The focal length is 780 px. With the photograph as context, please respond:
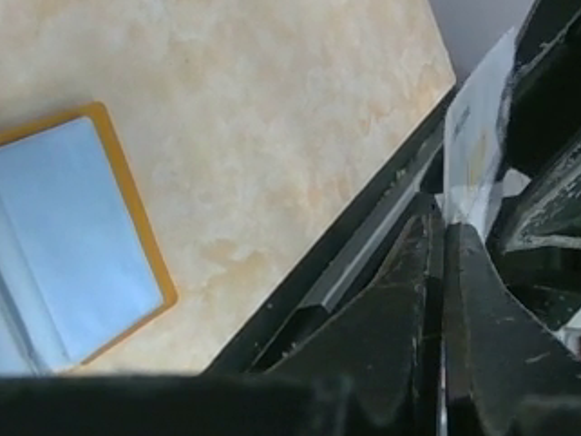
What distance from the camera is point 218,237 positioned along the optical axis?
44.8 cm

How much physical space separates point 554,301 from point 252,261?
18.5cm

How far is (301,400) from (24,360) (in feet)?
1.044

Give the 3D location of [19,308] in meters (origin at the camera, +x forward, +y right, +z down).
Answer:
(0.340, -0.105, 0.035)

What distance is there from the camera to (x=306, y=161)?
1.713 ft

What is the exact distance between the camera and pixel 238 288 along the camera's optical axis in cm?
45.6

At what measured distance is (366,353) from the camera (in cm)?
8.5

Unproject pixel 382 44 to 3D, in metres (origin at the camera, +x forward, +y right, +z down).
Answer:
(0.627, 0.076, -0.142)

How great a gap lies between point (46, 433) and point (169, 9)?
0.424 m

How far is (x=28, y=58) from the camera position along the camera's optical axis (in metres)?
0.365

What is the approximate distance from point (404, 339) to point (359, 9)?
1.798 ft

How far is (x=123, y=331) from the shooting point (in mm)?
373

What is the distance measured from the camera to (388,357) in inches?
3.29

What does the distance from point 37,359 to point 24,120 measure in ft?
0.331

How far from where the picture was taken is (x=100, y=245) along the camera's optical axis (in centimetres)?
36.7

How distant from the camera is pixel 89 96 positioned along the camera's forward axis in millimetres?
389

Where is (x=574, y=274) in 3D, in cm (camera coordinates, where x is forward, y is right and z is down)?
(46.9, 17.7, 3.6)
